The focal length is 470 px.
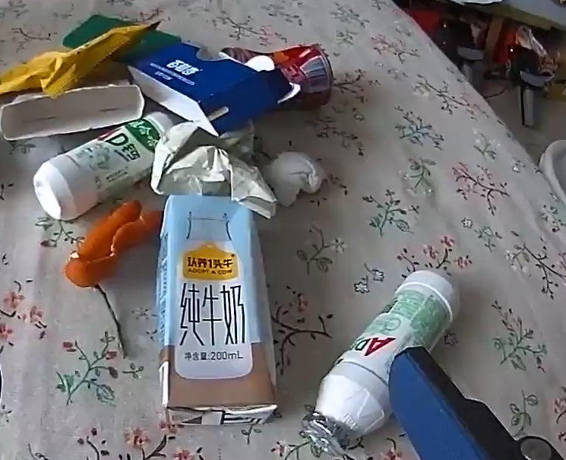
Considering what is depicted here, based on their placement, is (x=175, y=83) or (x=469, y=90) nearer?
(x=175, y=83)

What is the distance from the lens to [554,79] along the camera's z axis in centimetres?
119.8

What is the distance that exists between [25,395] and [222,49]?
0.33 metres

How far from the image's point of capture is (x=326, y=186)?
0.33 metres

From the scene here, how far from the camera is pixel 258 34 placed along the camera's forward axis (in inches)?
17.61

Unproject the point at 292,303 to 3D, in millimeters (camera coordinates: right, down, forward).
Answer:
(6, 42, 266)

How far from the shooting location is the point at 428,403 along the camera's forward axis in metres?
0.09

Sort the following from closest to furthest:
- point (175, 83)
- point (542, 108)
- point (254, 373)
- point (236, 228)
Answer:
point (254, 373) → point (236, 228) → point (175, 83) → point (542, 108)

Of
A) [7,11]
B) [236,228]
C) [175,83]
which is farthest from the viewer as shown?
[7,11]

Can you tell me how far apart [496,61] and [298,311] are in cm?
118.0

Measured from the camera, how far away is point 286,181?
1.001 feet

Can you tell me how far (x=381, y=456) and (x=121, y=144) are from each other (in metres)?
0.23

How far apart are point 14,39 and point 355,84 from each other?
13.16 inches

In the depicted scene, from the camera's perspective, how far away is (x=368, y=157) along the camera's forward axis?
35.9 cm

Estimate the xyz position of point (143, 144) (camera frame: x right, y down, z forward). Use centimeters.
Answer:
(-8.5, -5.3, 27.6)

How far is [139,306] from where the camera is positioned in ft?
0.80

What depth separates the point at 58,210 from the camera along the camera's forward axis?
0.797 feet

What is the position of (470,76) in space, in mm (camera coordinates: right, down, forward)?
(482, -371, 1059)

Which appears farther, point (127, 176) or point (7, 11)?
point (7, 11)

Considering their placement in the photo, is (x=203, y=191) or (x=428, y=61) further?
(x=428, y=61)

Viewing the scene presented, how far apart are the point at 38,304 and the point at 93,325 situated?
34mm

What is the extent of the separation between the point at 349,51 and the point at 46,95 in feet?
1.03

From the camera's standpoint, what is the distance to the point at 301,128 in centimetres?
36.6
